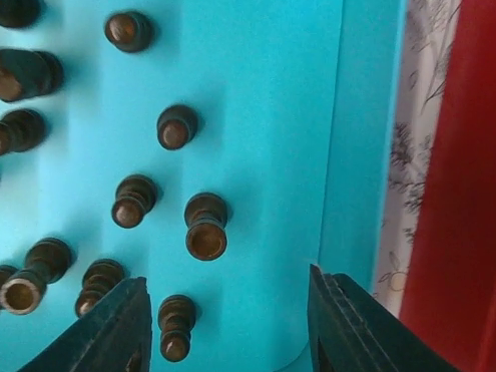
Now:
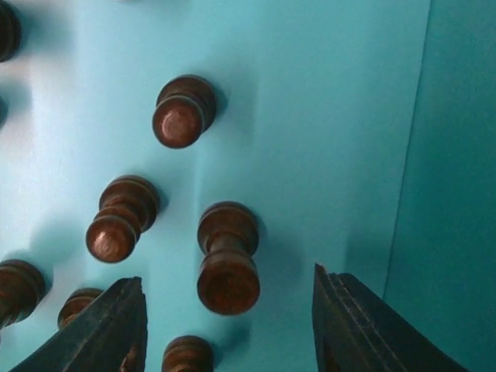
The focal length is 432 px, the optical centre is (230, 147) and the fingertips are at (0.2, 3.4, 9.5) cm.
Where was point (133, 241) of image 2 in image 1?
[142, 215]
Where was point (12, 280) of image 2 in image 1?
[51, 250]
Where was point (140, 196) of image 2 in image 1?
[145, 187]
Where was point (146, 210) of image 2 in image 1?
[149, 197]
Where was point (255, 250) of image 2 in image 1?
[226, 222]
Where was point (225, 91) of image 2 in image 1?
[204, 114]
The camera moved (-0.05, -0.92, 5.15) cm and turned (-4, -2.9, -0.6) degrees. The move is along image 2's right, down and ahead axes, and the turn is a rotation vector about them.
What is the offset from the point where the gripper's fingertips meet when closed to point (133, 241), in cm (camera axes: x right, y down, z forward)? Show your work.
In image 1: (142, 215)
Lens distortion: small
Without the rotation = (142, 215) rotated by (4, 2.9, 0.6) degrees = (165, 183)
Parallax in y = 183 - 241 = -58 px
Pixels from centre = 183 - 147 = 36 px
Depth = (focal length * move down - pixels from centre * move ahead) / parallax = (432 * (-0.92) - 36 * 5.15) / (-58) = (-397.44 - 185.4) / (-58) = -582.84 / (-58) = 10.0 cm
Right of the camera = (x - centre x) * depth / focal length = (133 - 230) * 10.0 / 432 = -2.2 cm
Down from the camera = (y - centre y) * depth / focal length = (241 - 147) * 10.0 / 432 = 2.2 cm
From the fingertips = (right, down, depth) - fingertips = (-2.2, 2.2, 10.0) - (0.2, 3.4, 9.5) = (-2.4, -1.2, 0.5) cm
Between the fingers? maybe
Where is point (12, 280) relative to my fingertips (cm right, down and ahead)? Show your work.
In image 1: (51, 250)
Lens distortion: small
Without the rotation = (51, 250) rotated by (4, 2.9, 0.6) degrees = (77, 215)
Parallax in x = 77 - 12 = 65 px
Pixels from centre = 77 - 230 = -153 px
Depth = (focal length * move right - pixels from centre * move ahead) / parallax = (432 * (-0.05) - (-153) * 5.15) / 65 = (-21.6 - (-787.95)) / 65 = 766.35 / 65 = 11.8 cm
Right of the camera = (x - centre x) * depth / focal length = (12 - 230) * 11.8 / 432 = -6.0 cm
Down from the camera = (y - centre y) * depth / focal length = (280 - 147) * 11.8 / 432 = 3.6 cm
From the fingertips = (right, down, depth) - fingertips = (-6.0, 3.6, 11.8) - (0.2, 3.4, 9.5) = (-6.2, 0.2, 2.3) cm
Between the fingers? no
